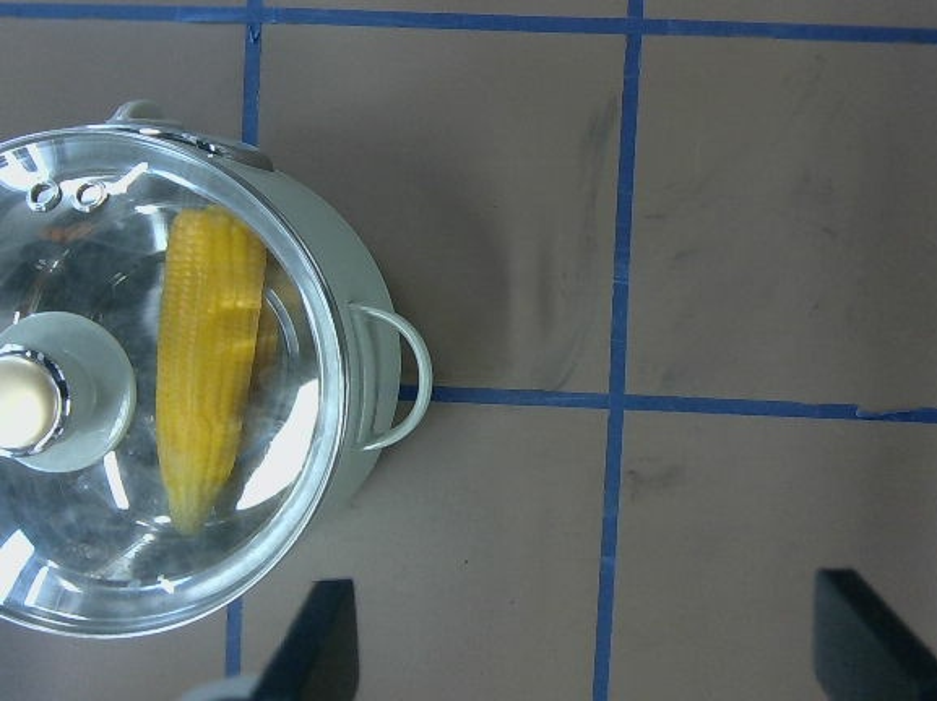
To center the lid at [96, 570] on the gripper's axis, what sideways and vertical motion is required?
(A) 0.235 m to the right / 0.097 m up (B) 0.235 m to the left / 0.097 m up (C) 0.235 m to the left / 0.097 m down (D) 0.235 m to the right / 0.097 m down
(C)
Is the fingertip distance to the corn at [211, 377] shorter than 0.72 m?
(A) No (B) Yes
(B)
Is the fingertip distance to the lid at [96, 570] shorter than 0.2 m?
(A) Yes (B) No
(B)
